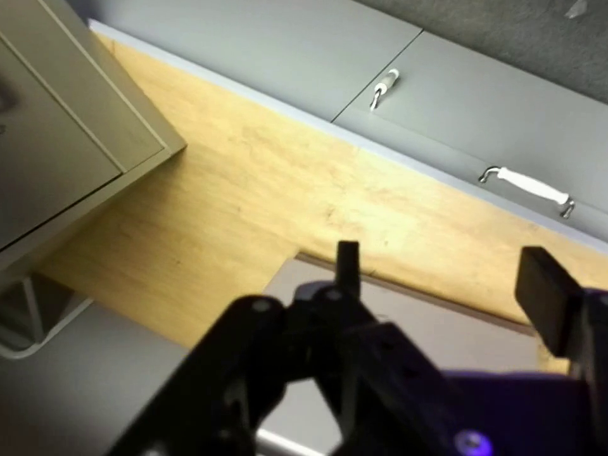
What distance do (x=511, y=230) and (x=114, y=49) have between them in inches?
24.98

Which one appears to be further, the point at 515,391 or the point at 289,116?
the point at 289,116

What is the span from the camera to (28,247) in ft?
1.642

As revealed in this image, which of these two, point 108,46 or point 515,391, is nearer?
point 515,391

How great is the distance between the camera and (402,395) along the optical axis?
81mm

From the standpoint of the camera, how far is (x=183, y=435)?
8.3cm

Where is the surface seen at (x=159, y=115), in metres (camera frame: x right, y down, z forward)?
(-0.224, -0.176, 0.751)

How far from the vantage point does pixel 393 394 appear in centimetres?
8.2

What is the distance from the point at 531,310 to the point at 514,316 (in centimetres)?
62.0

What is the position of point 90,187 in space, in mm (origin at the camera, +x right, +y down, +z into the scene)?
(-260, -49, 598)

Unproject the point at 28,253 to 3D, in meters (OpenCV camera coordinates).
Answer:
(-0.277, 0.026, 0.499)

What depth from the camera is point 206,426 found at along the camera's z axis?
86 mm

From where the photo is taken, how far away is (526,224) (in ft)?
2.027

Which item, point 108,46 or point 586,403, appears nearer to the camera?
point 586,403

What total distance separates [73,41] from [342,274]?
26.71 inches

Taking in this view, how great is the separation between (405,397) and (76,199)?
0.574m

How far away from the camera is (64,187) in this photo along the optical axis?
22.64 inches

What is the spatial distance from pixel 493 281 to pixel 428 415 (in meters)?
0.666

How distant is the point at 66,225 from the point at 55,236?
1.8 cm

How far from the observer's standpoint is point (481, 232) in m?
0.649

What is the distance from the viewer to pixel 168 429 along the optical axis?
8.5cm
